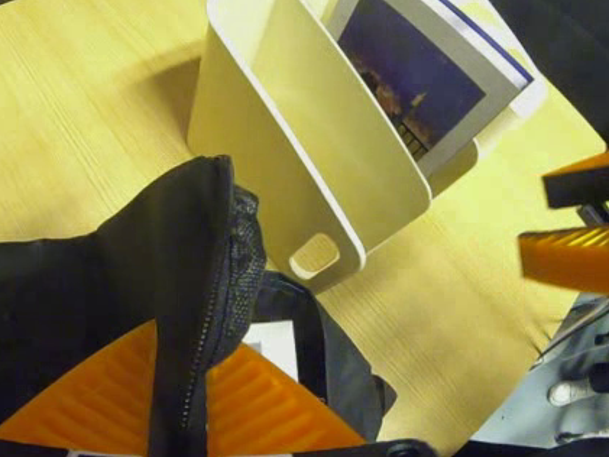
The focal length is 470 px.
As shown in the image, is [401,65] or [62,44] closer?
[401,65]

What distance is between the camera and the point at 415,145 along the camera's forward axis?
37.4 centimetres

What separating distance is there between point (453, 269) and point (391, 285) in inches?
3.37

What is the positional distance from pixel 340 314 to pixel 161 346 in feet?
1.08

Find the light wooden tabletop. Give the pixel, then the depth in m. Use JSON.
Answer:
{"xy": [3, 84], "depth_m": 0.396}

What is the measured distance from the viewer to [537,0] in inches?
36.40

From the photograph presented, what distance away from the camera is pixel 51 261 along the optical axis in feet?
1.06

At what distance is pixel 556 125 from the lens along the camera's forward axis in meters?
0.68

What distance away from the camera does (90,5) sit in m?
0.47

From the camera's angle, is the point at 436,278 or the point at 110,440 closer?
the point at 110,440

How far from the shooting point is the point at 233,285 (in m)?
0.13

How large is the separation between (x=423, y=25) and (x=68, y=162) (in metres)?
0.34

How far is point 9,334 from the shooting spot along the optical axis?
29.1 centimetres

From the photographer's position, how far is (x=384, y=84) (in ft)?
1.20

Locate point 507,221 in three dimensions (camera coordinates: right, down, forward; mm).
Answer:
(262, 1, 555)

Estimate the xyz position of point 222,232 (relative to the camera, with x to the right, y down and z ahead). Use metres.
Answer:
(-0.023, 0.001, 0.129)

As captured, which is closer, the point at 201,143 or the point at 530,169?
the point at 201,143

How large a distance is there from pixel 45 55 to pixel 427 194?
1.424 feet

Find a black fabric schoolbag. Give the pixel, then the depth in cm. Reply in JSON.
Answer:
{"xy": [3, 315], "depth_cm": 29.4}
